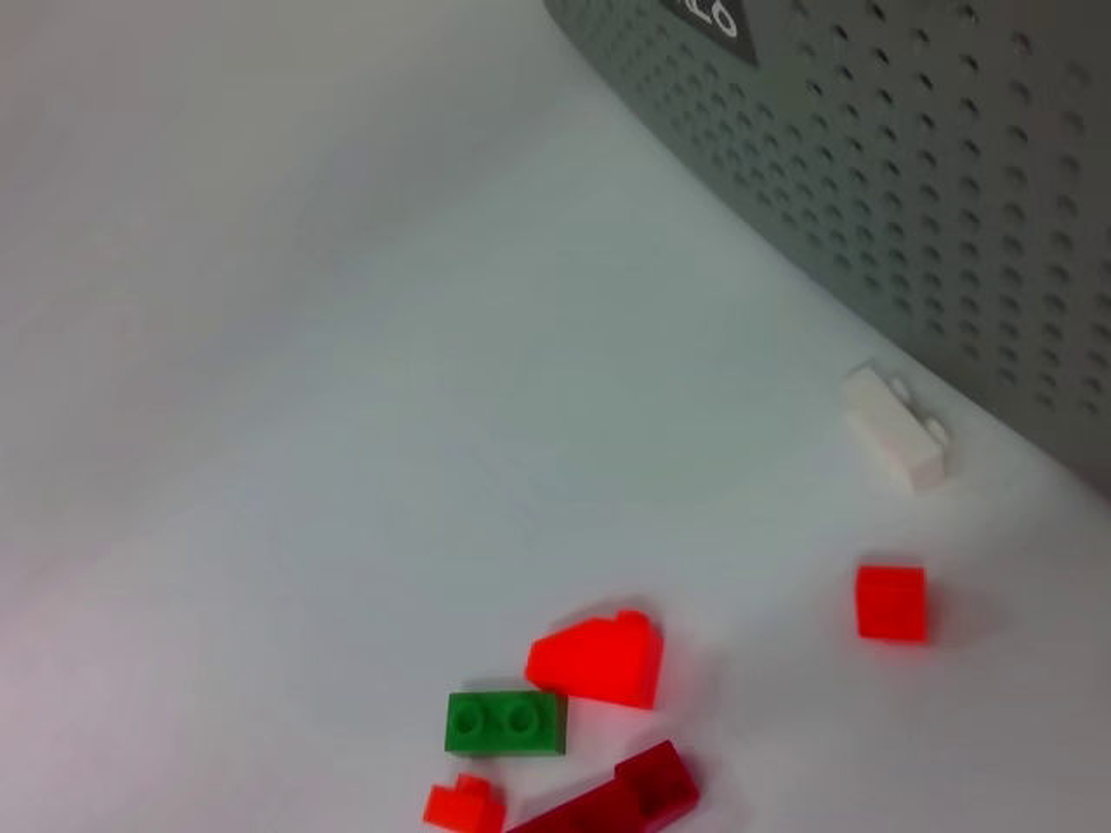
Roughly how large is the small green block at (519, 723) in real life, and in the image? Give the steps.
True span: about 3.3 cm
Opposite edges: (447, 723), (565, 723)
Span in the image = 565 - 447 = 118 px
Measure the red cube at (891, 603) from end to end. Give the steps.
True span: about 1.8 cm
Opposite edges: (891, 566), (891, 639)
Span in the image = 639 - 566 = 73 px
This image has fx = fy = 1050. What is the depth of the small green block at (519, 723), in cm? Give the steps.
Distance = focal length * true span / span in the image = 1050 * 3.3 / 118 = 29.4 cm
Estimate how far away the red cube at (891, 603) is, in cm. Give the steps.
Distance = focal length * true span / span in the image = 1050 * 1.8 / 73 = 25.9 cm
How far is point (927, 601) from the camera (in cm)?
26.6
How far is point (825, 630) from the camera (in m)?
0.272
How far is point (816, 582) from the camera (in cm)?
27.8
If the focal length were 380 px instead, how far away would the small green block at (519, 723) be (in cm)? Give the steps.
Distance = focal length * true span / span in the image = 380 * 3.3 / 118 = 10.6 cm
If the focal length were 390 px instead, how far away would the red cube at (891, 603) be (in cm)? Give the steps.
Distance = focal length * true span / span in the image = 390 * 1.8 / 73 = 9.6 cm
